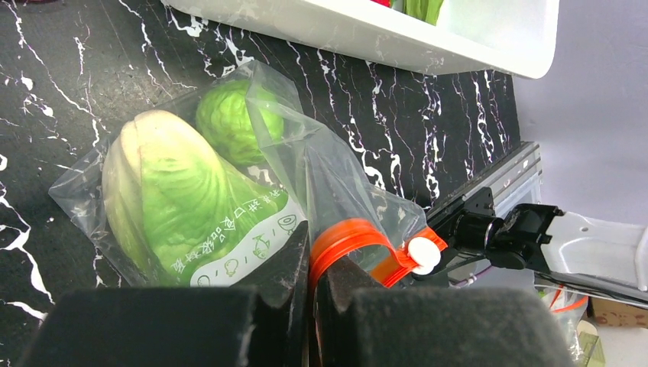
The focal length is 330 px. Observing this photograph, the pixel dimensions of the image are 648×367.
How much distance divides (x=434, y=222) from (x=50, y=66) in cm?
48.6

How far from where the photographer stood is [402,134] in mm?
454

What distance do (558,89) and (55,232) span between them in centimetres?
74.7

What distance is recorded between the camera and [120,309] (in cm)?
3.2

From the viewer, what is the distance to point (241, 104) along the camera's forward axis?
0.274 m

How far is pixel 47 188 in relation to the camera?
9.75 inches

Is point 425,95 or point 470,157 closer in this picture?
point 425,95

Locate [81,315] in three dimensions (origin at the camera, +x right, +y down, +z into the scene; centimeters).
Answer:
(-2.3, 1.3, 3.2)

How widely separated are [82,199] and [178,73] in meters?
0.132

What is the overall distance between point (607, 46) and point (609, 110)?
0.340 feet

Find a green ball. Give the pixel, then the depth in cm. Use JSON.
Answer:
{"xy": [228, 121], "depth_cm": 26.8}

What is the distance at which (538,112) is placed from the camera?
632 millimetres

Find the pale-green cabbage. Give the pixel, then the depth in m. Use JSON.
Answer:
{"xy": [160, 199], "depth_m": 0.207}

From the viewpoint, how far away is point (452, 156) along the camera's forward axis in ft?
1.715

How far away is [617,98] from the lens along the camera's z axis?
0.527 meters

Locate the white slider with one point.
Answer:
(423, 254)

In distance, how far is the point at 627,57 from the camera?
0.497 metres

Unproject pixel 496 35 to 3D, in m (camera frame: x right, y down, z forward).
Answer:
(0.216, -0.184, 0.397)

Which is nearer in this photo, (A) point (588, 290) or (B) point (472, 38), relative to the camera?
(B) point (472, 38)

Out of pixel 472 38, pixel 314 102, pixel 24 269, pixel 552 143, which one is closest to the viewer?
pixel 24 269
